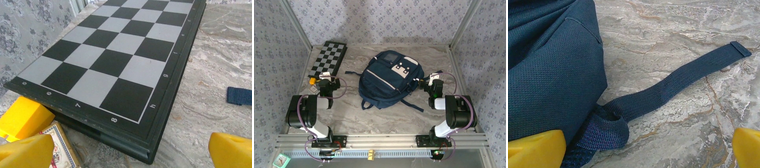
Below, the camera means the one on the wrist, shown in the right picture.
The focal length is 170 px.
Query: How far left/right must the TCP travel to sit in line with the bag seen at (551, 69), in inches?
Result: 2.1 inches left
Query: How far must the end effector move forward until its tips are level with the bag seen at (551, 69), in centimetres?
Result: 1.5 centimetres
